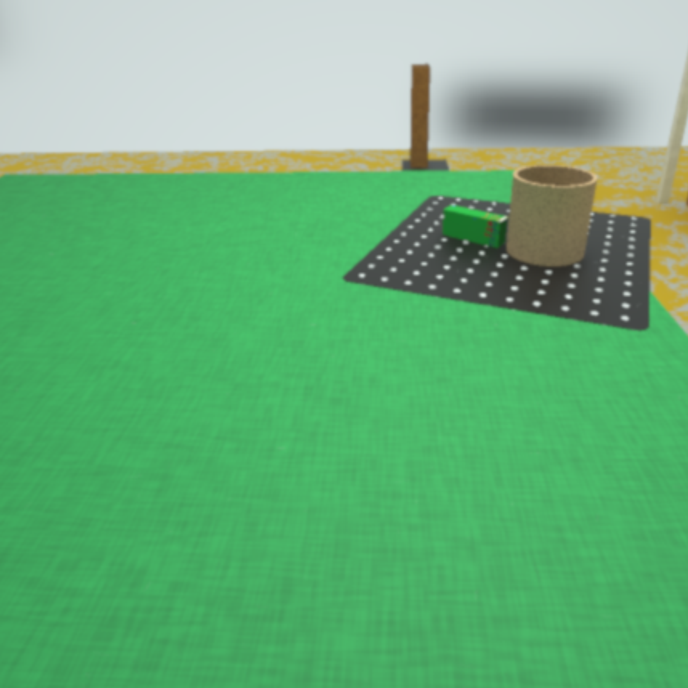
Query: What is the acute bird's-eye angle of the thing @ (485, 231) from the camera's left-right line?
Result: 41 deg
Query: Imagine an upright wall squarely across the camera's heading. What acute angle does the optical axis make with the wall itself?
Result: 59 deg
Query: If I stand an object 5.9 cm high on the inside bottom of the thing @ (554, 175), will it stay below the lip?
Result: Yes
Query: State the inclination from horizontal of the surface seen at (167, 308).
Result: 0 deg
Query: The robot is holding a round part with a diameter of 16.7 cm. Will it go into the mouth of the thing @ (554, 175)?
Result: No
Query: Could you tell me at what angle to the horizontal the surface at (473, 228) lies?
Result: 90 deg
